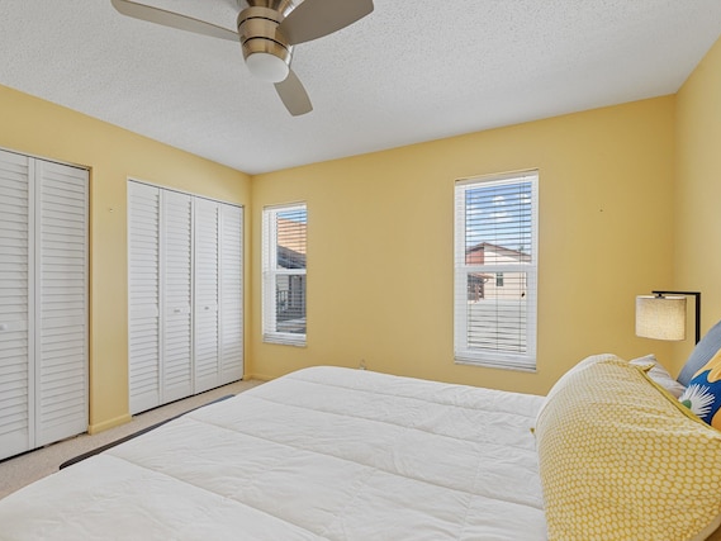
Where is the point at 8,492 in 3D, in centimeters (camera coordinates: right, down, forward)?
(-207, 131, 210)

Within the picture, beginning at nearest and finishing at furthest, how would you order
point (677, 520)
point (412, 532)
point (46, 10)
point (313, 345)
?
point (677, 520) < point (412, 532) < point (46, 10) < point (313, 345)

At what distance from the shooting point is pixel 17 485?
7.11 ft

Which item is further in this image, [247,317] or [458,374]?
[247,317]

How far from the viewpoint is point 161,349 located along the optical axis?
3.37 meters

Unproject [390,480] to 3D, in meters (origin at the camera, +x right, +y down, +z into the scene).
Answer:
(0.10, 0.65, 1.06)

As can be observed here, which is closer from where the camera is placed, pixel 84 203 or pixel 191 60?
pixel 191 60

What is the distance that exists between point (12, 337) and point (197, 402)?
5.09ft

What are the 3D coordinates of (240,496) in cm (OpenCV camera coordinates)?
(-34, 65, 100)

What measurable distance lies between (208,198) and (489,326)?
125 inches

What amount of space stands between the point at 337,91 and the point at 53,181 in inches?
88.8

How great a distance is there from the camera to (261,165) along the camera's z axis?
3.97 meters

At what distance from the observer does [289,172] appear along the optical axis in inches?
160

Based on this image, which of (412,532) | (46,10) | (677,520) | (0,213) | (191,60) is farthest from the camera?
(0,213)

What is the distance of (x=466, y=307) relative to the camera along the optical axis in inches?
122

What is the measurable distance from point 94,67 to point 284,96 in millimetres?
1258

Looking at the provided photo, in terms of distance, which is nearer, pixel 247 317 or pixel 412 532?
pixel 412 532

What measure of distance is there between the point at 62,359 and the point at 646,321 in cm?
400

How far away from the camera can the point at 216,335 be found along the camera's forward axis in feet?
12.8

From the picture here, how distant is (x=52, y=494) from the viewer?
0.98m

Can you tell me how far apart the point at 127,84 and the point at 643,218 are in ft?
12.1

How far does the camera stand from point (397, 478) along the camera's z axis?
1.07m

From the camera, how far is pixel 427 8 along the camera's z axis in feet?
5.33
